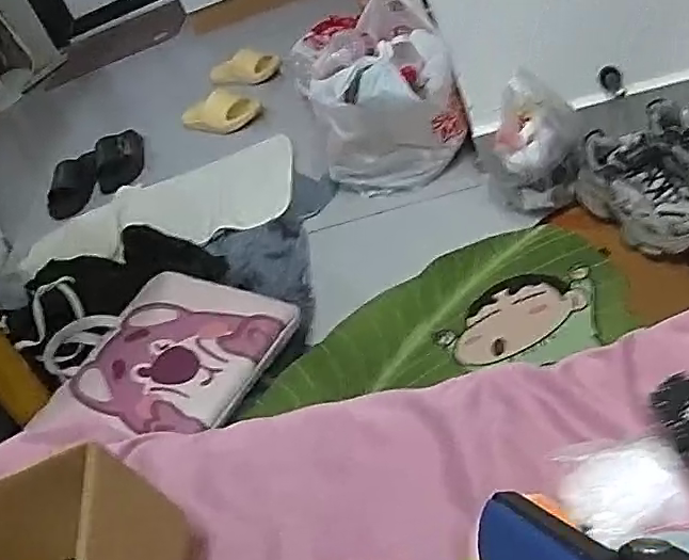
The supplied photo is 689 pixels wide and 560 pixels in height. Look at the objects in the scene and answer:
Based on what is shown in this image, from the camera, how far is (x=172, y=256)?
1354 mm

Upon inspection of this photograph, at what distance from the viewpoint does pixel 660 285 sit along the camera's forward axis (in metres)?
1.034

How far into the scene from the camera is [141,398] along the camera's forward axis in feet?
3.497

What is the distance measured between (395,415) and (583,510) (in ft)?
0.457

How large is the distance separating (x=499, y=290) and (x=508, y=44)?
40.9 cm

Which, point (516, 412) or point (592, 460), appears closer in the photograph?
point (592, 460)

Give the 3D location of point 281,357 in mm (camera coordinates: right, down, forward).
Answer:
(-94, 115, 1179)

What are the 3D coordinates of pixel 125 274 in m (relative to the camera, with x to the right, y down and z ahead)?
(-0.371, -0.010, 1.321)

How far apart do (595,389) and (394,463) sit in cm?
11.3

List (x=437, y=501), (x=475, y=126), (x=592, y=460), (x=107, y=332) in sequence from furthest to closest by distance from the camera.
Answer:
(x=475, y=126)
(x=107, y=332)
(x=437, y=501)
(x=592, y=460)

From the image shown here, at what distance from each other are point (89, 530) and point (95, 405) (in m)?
0.798

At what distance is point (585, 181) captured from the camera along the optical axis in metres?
1.166

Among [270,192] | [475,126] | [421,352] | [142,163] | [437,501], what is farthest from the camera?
[142,163]

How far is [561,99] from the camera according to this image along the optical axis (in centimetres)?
120.0

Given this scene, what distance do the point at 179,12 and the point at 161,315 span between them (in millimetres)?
1806

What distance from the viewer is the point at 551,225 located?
3.917ft

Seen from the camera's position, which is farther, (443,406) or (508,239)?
(508,239)

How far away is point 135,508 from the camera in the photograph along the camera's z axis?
1.170ft

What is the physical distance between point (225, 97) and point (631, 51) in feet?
3.136

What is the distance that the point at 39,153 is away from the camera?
2.220 metres

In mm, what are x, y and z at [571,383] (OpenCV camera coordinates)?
(122, 54, 410)

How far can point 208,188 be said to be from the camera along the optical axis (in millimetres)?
1634

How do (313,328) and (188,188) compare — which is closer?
(313,328)
